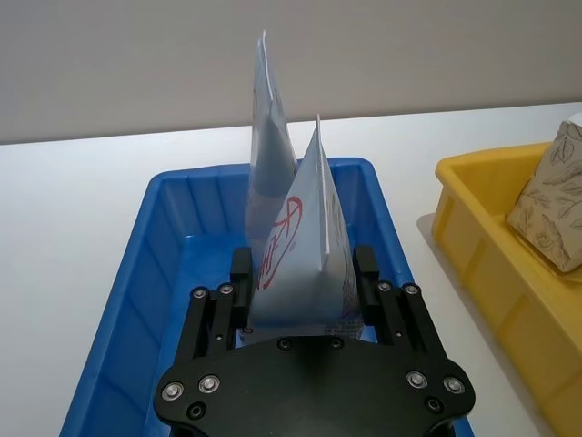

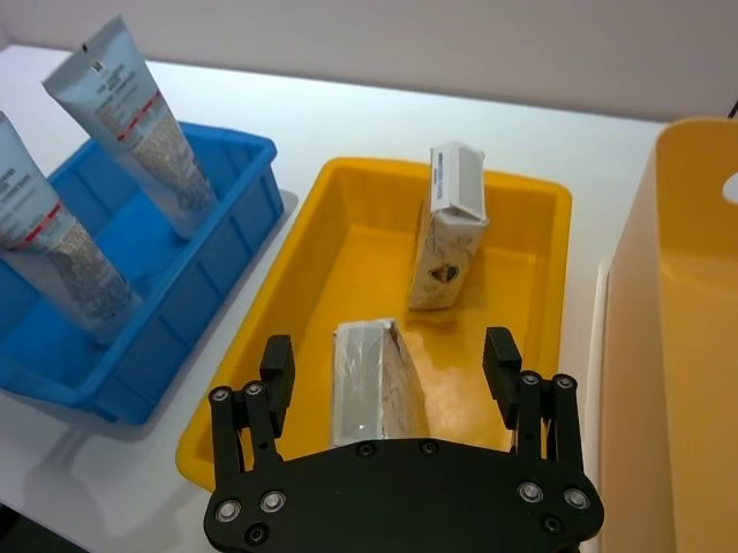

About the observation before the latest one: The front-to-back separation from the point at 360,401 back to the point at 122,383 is 108mm.
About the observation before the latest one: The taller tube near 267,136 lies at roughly 177mm from the camera.
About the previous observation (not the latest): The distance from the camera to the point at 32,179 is 393mm.
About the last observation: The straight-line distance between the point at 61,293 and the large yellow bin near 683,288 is 435mm.
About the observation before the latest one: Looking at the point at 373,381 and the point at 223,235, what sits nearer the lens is the point at 373,381.
